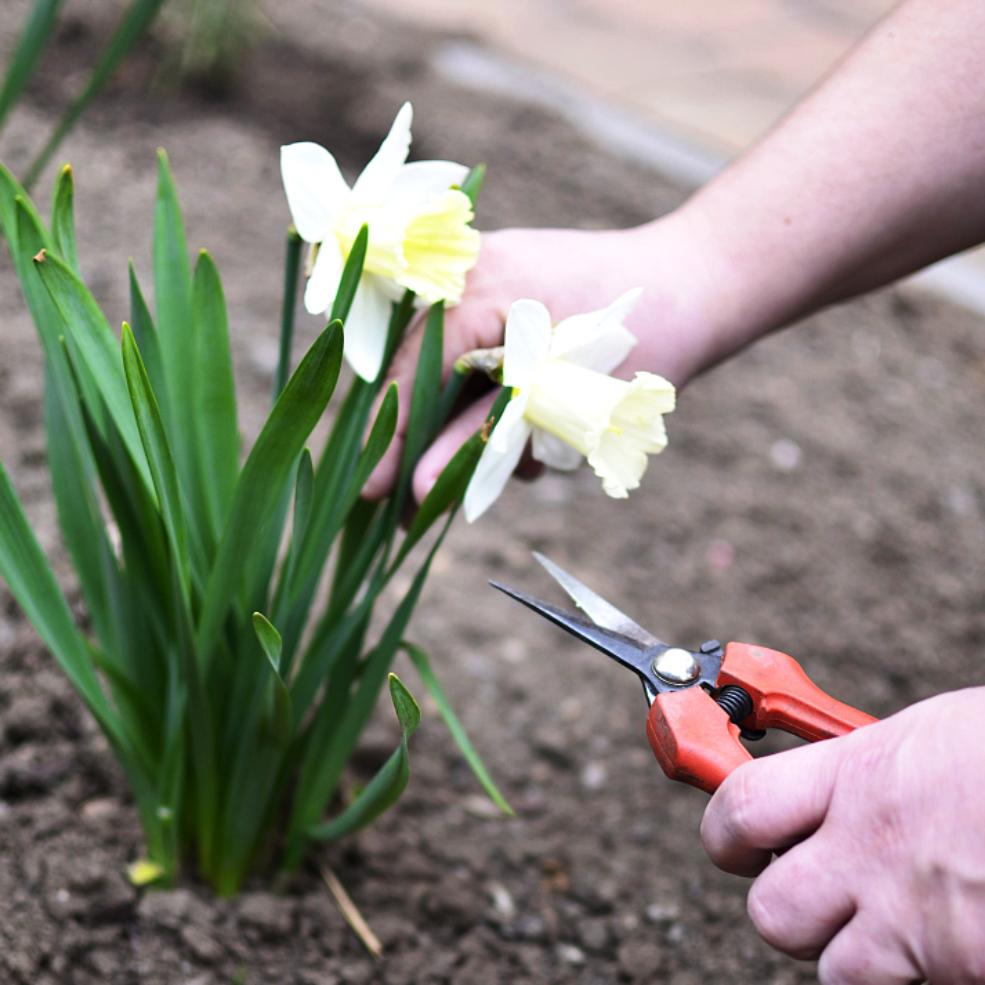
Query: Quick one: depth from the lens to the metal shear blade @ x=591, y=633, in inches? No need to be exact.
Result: 23 inches
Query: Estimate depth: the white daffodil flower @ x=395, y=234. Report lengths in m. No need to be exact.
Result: 0.54 meters
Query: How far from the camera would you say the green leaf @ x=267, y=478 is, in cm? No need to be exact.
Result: 56 centimeters
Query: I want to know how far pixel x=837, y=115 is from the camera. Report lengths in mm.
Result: 641 millimeters
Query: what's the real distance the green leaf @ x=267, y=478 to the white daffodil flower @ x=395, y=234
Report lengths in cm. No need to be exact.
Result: 8 centimeters
